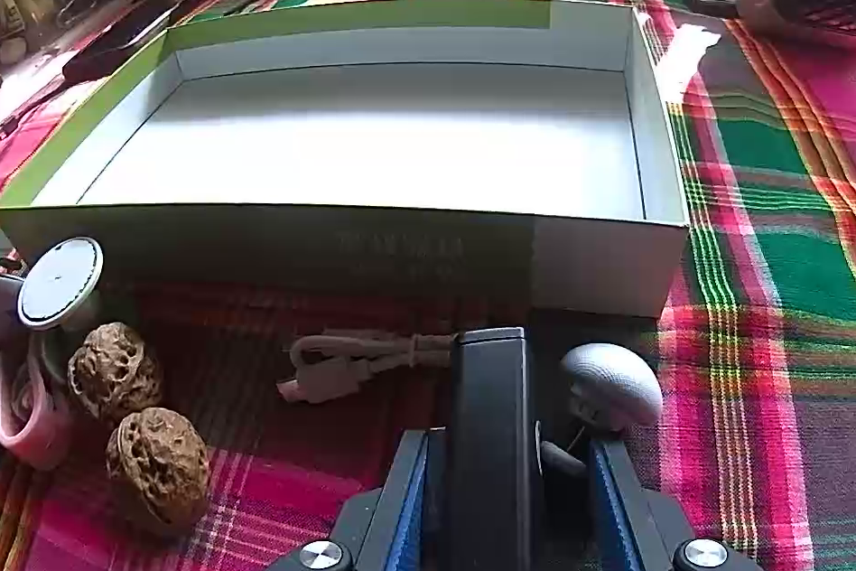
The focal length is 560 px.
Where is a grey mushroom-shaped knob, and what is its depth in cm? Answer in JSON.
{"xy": [617, 395], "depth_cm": 11.4}
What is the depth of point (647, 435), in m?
0.13
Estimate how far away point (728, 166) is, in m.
0.20
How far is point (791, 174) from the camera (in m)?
0.20
